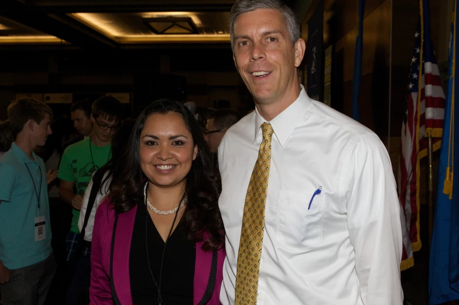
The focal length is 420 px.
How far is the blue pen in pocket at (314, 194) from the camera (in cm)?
137.3
